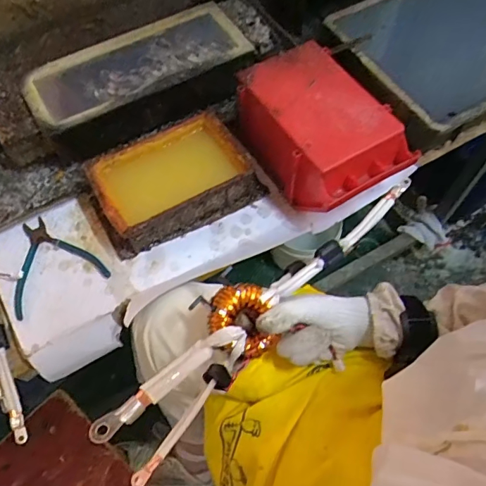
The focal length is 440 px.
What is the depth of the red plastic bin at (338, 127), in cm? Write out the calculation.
Edge pixels: (273, 55), (351, 198)
Actual size parallel to the image plane ≈ 23.2 cm
Size in the image = sqrt((351 - 273)^2 + (198 - 55)^2) = 163 px
Depth = focal length * actual size / size in the image = 440 * 23.2 / 163 = 62.6 cm
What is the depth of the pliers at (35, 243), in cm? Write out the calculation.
Edge pixels: (15, 316), (109, 271)
Actual size parallel to the image plane ≈ 14.6 cm
Size in the image = sqrt((109 - 15)^2 + (316 - 271)^2) = 104 px
Depth = focal length * actual size / size in the image = 440 * 14.6 / 104 = 61.8 cm
